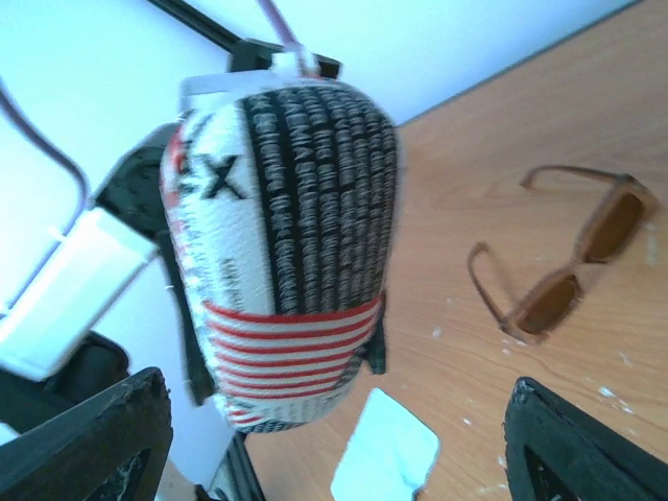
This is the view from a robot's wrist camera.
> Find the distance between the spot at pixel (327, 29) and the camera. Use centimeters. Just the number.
71.0
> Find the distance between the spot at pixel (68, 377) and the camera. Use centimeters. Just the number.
36.6
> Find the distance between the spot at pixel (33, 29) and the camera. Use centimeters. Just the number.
72.4
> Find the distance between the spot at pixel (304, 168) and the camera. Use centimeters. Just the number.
10.9
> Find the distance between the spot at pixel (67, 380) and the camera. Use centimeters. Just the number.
36.4
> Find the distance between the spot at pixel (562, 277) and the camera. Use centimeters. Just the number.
30.4
